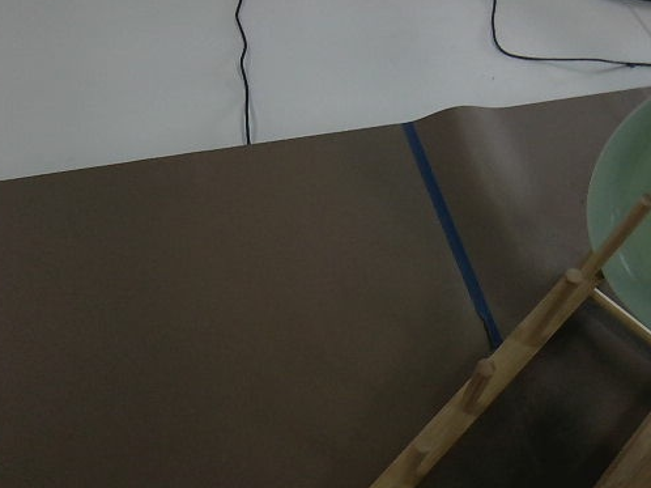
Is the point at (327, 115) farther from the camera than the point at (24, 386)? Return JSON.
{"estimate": true}

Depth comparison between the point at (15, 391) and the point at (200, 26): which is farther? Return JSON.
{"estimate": "point at (200, 26)"}

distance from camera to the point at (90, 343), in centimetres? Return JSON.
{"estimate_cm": 43.0}

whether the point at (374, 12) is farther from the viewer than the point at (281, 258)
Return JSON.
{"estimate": true}

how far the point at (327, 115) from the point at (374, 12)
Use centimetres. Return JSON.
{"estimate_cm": 18.9}

